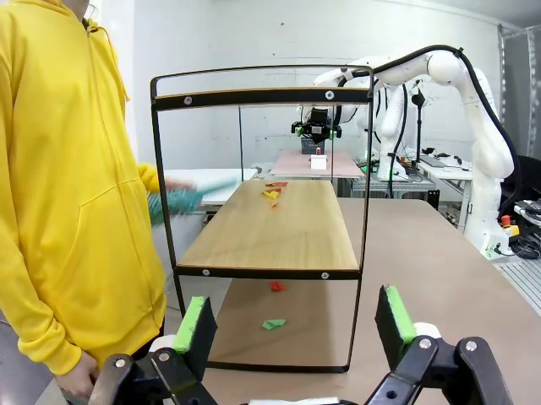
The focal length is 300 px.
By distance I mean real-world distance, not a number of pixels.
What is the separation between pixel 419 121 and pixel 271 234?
2257 mm

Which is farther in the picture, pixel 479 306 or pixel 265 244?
pixel 479 306

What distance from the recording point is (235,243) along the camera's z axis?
37.5cm

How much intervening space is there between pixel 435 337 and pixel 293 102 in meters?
0.220

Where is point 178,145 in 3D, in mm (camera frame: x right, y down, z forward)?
(-818, -605, 2405)

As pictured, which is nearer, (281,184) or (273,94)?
(273,94)

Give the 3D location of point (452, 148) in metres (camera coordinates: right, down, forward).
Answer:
(2.107, -0.830, 3.180)

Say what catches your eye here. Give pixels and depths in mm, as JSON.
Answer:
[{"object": "shelf end-on", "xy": [270, 229], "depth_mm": 414}]

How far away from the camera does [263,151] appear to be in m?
3.457

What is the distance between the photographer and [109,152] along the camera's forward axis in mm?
457

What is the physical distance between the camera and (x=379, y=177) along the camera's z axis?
195.4 cm

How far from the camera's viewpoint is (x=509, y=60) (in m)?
2.578

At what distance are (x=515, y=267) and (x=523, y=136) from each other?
10.174ft

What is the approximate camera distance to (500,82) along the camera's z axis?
2812 mm

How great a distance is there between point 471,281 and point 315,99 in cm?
52.1

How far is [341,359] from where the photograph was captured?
1.265 ft

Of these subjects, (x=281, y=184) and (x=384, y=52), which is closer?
(x=281, y=184)

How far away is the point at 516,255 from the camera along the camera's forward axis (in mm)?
852
